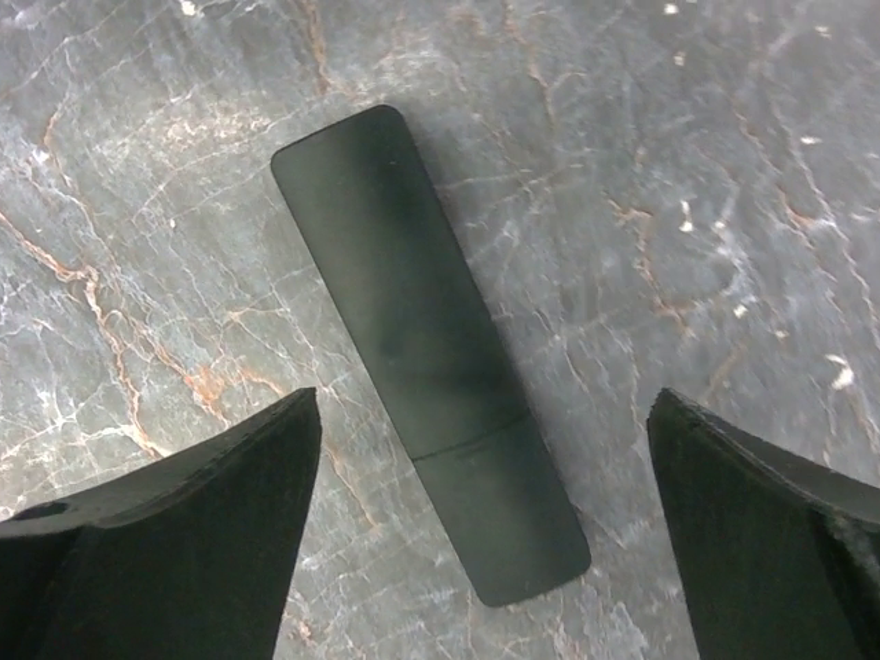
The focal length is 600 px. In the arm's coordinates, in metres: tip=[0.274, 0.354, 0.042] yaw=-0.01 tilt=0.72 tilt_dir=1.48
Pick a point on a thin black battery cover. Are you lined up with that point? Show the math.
Thin black battery cover: pixel (349, 172)
Where the gripper would land if lowered vertically: (479, 378)
Gap right in the picture ~ -0.035 m
Gap up in the picture ~ 0.057 m
Picture right, in the arm's axes = (cos(yaw), sin(yaw)) = (cos(-0.01), sin(-0.01)) = (1.000, -0.010)
Picture up, in the arm's axes = (-sin(yaw), cos(yaw)) = (0.010, 1.000)
Move = gap right * picture right + gap up * picture up = -0.035 * (1.000, -0.010) + 0.057 * (0.010, 1.000) = (-0.034, 0.057) m
New position = tip + move = (0.274, 0.354) + (-0.034, 0.057) = (0.240, 0.411) m
Length of the move = sqrt((-0.034)**2 + 0.057**2) = 0.066 m
Lined up (within 0.02 m)? 0.066 >= 0.02, so no
